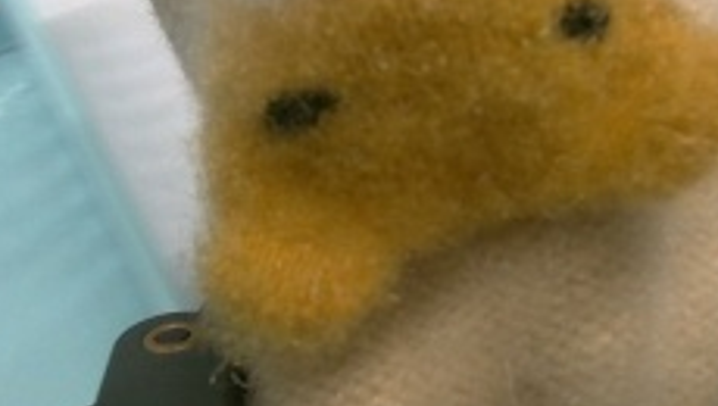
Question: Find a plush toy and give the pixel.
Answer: x=494, y=260

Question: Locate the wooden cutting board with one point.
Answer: I can't see the wooden cutting board here.

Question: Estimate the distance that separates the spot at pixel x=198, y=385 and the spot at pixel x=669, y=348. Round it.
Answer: The distance is about 2 in.

